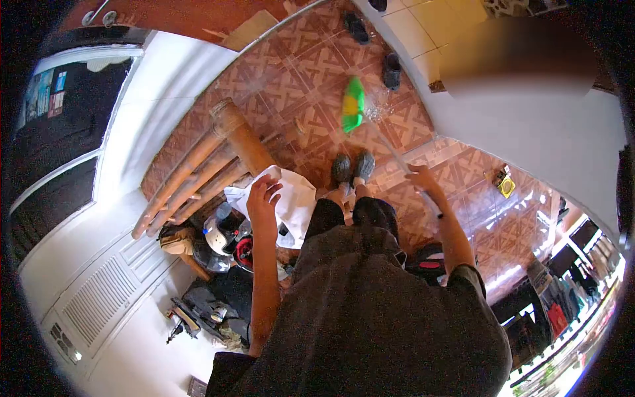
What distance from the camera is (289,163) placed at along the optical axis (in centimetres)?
133.5

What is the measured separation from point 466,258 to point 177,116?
1.85 meters

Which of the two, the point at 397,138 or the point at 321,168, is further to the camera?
the point at 321,168

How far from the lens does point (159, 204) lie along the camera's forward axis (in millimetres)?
919

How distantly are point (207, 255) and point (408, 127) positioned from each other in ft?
5.61

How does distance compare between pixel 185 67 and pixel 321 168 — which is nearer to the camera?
pixel 185 67

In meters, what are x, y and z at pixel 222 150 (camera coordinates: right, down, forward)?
(-0.470, -0.218, 0.859)

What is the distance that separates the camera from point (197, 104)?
4.061 feet

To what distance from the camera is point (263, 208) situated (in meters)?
0.43

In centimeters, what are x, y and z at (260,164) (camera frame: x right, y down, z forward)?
(-23.6, -12.3, 74.4)

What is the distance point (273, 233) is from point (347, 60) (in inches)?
43.74

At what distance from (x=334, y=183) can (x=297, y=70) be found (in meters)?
0.79

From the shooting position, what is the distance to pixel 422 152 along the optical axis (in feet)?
3.98

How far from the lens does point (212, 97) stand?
119.5 cm

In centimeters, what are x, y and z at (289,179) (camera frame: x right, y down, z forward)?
(-13.1, -7.2, 81.1)

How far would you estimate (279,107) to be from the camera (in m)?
1.20

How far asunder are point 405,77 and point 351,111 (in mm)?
416

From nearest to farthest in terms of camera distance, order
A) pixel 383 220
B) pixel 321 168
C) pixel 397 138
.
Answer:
pixel 383 220, pixel 397 138, pixel 321 168

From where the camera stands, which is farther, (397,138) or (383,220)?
(397,138)

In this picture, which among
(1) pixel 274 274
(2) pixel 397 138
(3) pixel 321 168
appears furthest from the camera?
(3) pixel 321 168

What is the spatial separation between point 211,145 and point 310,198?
478mm

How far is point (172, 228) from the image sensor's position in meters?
1.26

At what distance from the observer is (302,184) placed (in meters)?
0.81
